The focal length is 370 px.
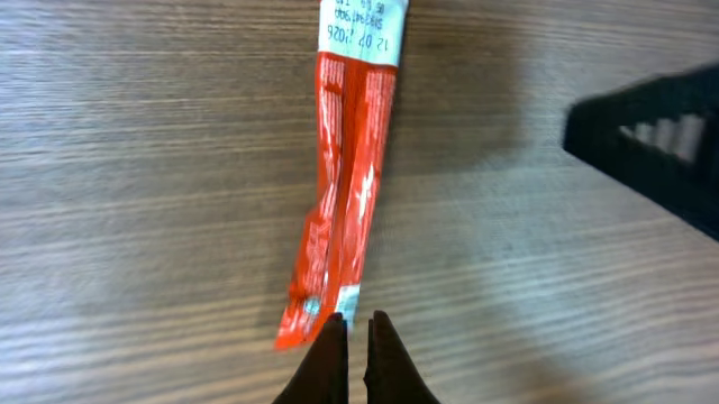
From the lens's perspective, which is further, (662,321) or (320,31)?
(662,321)

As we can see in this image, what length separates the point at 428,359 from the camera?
191 mm

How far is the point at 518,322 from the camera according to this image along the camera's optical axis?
202 millimetres

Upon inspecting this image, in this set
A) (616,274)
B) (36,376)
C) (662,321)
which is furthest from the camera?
(662,321)

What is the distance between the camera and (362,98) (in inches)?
5.00

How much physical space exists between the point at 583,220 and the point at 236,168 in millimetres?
175

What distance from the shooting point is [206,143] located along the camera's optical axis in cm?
12.9

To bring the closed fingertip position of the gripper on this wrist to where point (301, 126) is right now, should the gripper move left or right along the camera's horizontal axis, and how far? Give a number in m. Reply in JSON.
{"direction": "left", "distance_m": 0.021}

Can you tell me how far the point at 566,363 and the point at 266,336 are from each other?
7.34 inches

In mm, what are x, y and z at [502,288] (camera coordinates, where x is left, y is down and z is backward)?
(-75, 45, -191)

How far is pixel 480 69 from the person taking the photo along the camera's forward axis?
15.0 cm

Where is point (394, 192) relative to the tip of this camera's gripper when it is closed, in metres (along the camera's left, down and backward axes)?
(-0.016, -0.038, -0.060)

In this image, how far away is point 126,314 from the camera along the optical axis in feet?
0.46

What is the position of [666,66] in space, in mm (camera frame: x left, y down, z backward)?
(-150, -67, -176)

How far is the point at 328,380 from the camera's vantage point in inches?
2.42

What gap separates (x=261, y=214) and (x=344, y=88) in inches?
2.29

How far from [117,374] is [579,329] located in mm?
242

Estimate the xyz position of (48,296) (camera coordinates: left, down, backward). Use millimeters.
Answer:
(112, 34, -130)

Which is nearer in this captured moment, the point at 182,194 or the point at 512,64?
the point at 182,194

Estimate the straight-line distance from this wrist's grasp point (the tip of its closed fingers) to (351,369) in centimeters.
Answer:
9.8

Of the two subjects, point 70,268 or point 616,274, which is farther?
point 616,274

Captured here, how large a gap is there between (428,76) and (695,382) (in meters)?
0.32

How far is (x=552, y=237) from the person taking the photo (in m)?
0.19

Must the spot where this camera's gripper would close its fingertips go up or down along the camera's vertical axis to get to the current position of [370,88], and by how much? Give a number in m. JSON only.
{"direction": "up", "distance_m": 0.074}

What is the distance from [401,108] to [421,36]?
0.03 metres

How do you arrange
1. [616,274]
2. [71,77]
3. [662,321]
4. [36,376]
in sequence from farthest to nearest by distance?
[662,321] → [616,274] → [36,376] → [71,77]

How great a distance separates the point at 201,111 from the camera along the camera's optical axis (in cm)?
12.6
